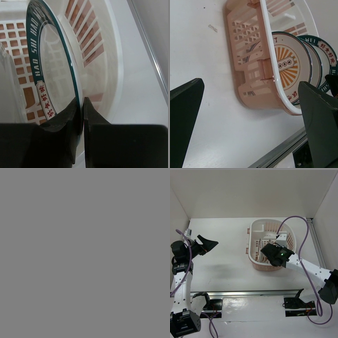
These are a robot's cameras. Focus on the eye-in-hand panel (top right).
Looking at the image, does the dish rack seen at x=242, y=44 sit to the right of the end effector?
No.

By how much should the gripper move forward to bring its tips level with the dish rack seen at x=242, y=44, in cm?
25.2cm.

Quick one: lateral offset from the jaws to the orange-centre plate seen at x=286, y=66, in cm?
Right 8.0cm.

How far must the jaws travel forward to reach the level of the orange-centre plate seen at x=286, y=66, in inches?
8.0in.

